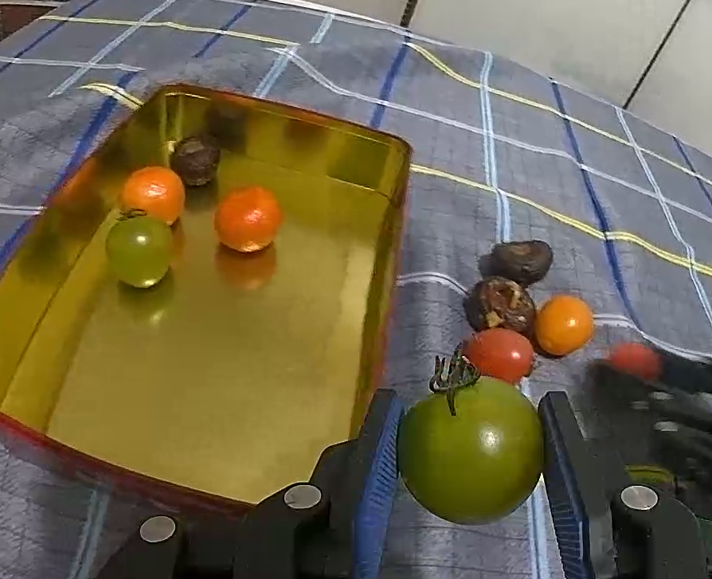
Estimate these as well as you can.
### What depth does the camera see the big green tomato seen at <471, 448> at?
Roughly 9.8 centimetres

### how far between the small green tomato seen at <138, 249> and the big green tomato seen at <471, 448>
Roughly 19.4 centimetres

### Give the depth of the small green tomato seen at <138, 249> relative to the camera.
Roughly 22.8 centimetres

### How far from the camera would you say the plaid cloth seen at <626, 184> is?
Roughly 43.8 centimetres

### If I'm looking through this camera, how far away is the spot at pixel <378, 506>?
Roughly 8.6 centimetres

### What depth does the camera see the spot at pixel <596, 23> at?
Roughly 75.7 centimetres

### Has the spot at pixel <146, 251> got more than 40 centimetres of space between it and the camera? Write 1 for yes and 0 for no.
0

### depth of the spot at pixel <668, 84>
Roughly 78.4 centimetres

